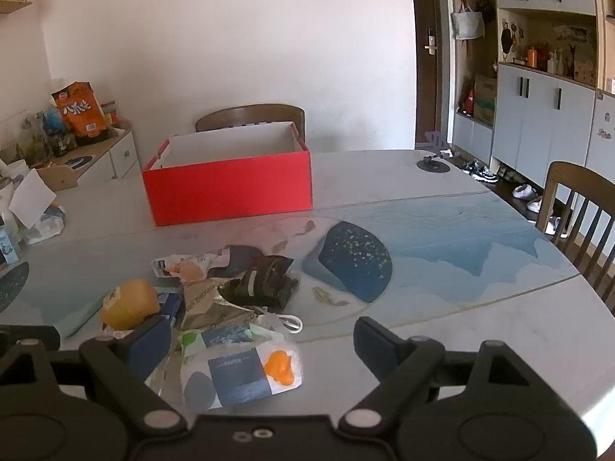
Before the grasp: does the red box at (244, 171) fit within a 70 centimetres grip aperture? yes
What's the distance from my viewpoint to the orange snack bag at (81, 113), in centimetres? ~110.7 centimetres
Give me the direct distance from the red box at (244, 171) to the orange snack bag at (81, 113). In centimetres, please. ~95.4 centimetres
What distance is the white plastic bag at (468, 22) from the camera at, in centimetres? ~215.8 centimetres
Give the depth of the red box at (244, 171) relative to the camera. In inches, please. ~21.2 inches
